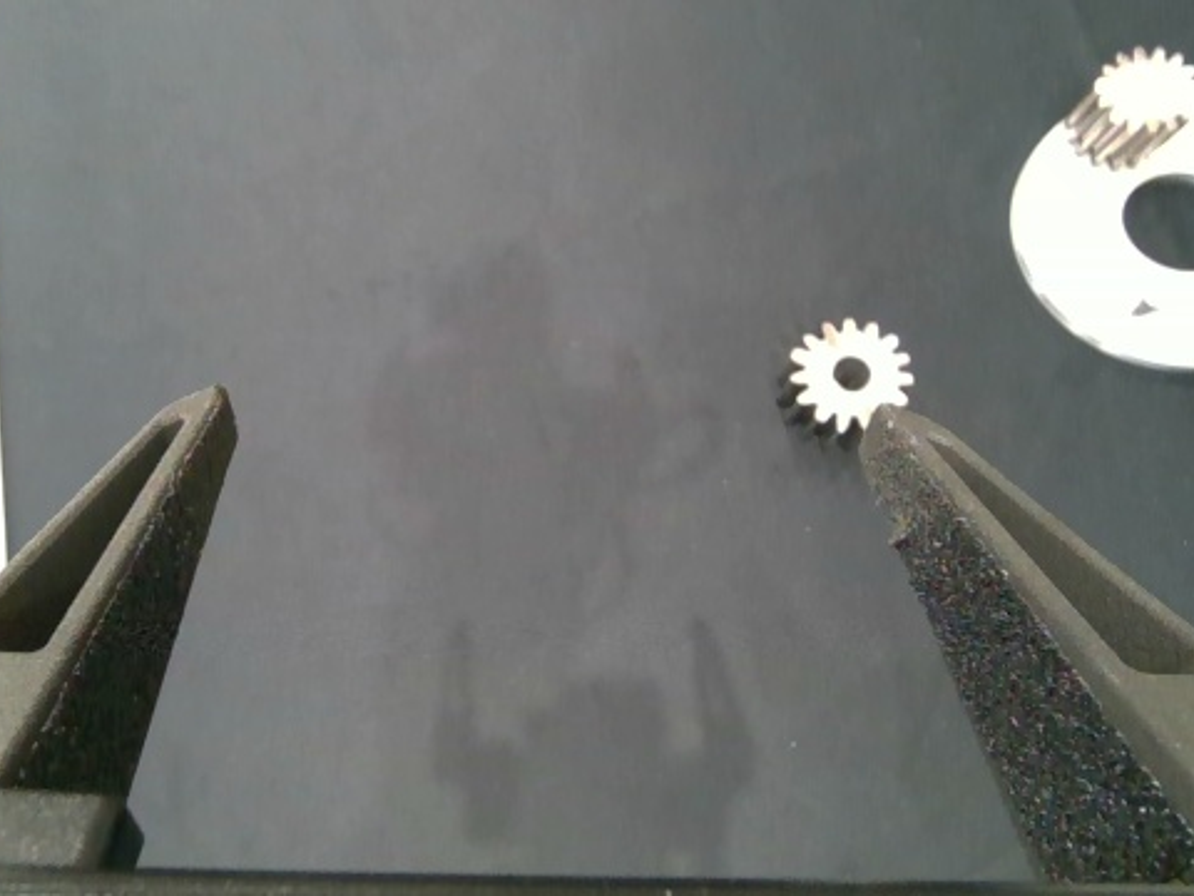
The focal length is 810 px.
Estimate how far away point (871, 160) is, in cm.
39.6
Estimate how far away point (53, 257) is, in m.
0.44
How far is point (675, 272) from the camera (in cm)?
39.6
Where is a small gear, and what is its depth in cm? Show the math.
Pixel: (849, 377)
Opposite edges: (796, 400), (897, 346)
Size in the image = √((897 - 796)² + (400 - 346)²) = 115 px
True size ≈ 4.8 cm
Distance = focal length × true size / size in the image = 810 × 4.8 / 115 = 33.8 cm
